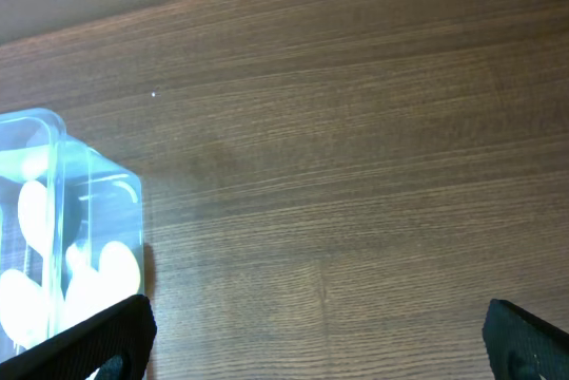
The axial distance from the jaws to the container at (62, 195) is 11.1 centimetres.
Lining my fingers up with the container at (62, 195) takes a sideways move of 15.5 centimetres to the left.
